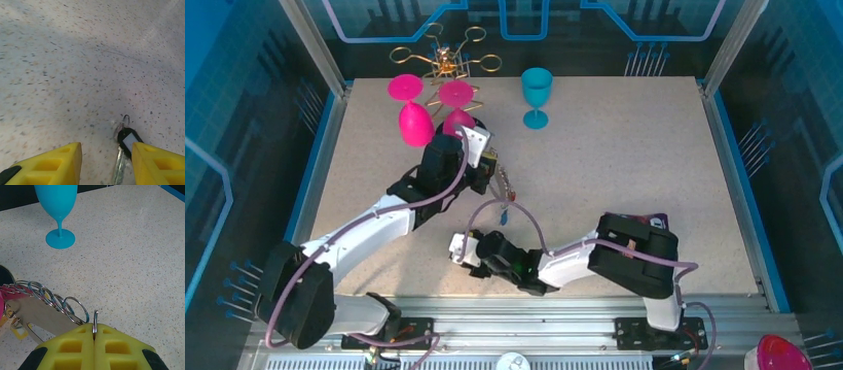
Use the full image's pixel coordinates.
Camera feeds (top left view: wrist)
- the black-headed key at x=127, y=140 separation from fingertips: 2.1 inches.
